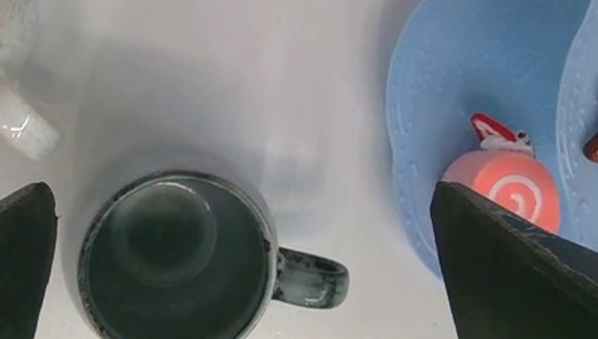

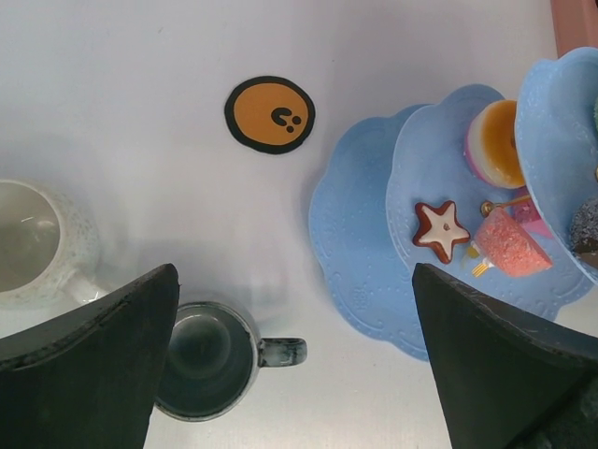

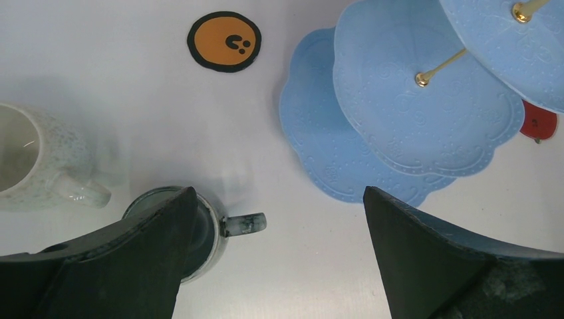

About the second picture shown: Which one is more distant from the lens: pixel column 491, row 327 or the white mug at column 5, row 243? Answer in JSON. {"value": "white mug at column 5, row 243"}
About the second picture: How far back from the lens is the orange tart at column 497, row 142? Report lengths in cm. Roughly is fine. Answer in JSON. {"value_cm": 30}
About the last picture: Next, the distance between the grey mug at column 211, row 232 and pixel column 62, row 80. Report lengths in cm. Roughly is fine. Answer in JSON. {"value_cm": 25}
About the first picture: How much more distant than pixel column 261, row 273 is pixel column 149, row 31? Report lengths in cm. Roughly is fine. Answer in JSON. {"value_cm": 5}
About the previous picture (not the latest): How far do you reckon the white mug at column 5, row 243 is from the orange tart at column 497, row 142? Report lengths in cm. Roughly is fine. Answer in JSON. {"value_cm": 39}
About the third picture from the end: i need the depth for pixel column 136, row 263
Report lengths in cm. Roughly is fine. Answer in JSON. {"value_cm": 33}
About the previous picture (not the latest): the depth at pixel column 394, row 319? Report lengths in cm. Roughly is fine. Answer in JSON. {"value_cm": 39}
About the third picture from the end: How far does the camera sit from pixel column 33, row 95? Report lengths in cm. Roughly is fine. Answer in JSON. {"value_cm": 31}
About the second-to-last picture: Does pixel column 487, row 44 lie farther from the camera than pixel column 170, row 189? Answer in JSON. {"value": true}
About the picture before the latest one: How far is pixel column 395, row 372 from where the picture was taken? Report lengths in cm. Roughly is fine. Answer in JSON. {"value_cm": 40}
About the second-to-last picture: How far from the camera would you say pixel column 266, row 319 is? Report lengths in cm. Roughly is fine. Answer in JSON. {"value_cm": 37}
